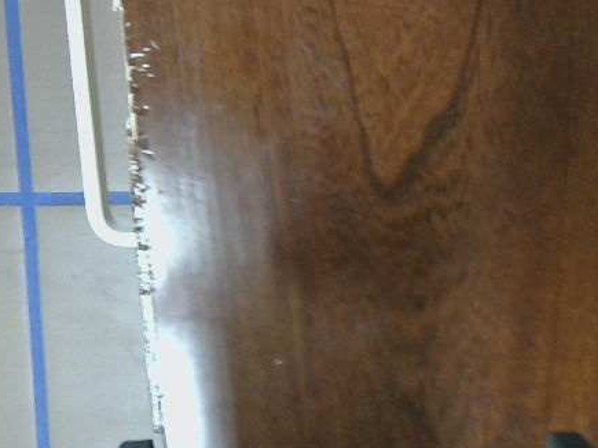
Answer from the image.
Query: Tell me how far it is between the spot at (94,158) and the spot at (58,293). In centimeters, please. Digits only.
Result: 20.5
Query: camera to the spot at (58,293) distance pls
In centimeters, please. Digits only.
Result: 48.0
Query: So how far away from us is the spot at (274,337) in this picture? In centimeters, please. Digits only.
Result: 26.3
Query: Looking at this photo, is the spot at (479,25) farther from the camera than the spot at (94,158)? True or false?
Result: False.
